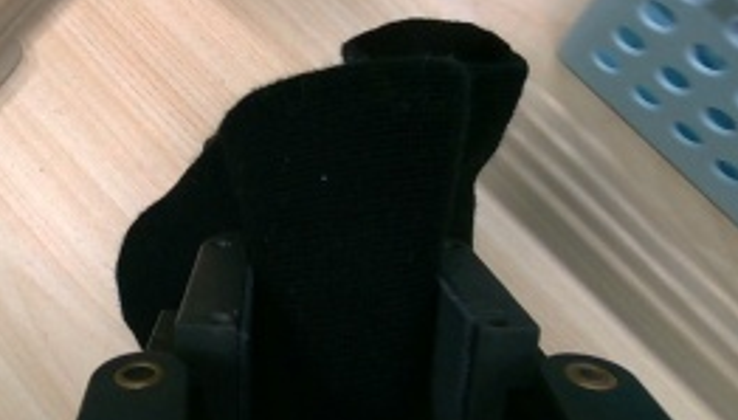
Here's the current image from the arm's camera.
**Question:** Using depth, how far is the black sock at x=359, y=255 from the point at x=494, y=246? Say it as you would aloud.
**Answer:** Thirteen centimetres.

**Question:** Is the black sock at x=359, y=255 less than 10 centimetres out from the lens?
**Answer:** Yes.

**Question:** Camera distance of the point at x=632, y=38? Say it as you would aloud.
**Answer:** Seventeen centimetres.

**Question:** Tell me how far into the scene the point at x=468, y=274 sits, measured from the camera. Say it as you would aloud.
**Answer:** Nine centimetres.

